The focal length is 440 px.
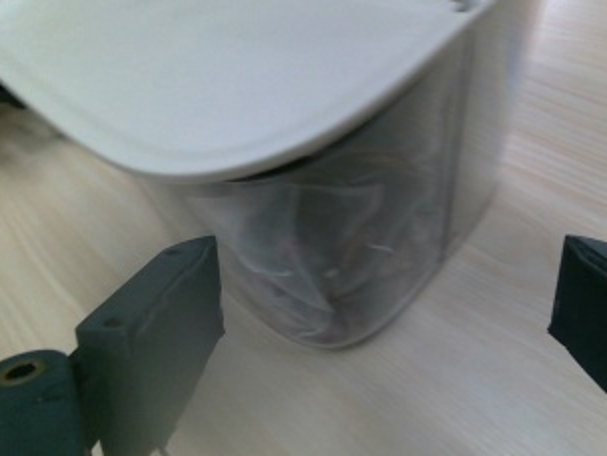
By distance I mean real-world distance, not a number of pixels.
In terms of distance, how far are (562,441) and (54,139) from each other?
358mm

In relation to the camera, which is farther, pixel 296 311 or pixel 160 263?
pixel 296 311

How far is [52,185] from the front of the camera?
0.299 meters

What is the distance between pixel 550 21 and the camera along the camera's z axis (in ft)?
1.035

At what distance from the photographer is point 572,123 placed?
24.0 cm

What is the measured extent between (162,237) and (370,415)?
0.496ft

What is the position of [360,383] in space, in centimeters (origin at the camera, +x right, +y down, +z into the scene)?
(2.4, 6.3, 17.5)

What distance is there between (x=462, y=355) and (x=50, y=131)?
325mm

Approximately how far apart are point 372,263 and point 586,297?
2.86 inches

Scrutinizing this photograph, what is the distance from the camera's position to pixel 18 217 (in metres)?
0.284

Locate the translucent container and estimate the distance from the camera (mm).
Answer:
(366, 241), 135 mm

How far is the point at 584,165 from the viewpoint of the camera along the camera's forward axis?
21.9cm

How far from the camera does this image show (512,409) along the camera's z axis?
15.6cm

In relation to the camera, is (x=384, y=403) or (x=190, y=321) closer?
(x=190, y=321)

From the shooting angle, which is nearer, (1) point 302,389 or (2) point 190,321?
(2) point 190,321

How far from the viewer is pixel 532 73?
278 mm

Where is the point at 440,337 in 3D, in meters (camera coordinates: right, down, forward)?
(0.058, 0.046, 0.179)

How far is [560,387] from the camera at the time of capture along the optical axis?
15.7 cm
